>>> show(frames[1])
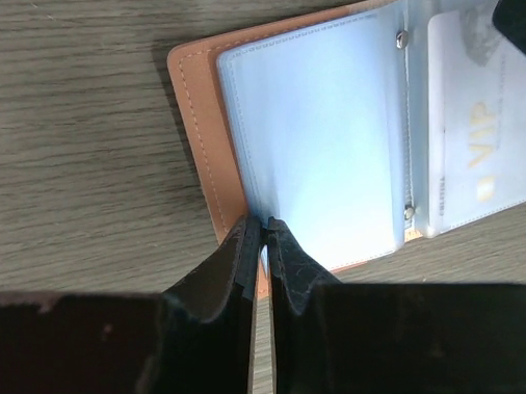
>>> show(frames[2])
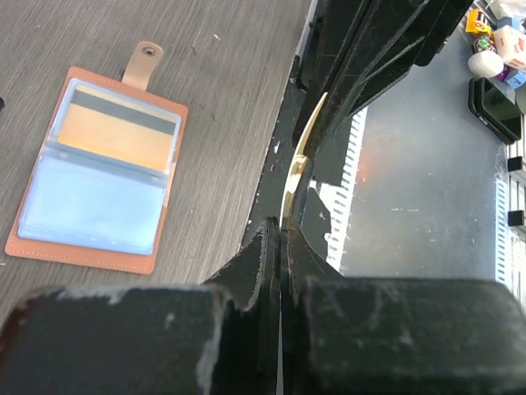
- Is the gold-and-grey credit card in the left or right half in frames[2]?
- Left
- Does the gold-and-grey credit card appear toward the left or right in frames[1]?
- Right
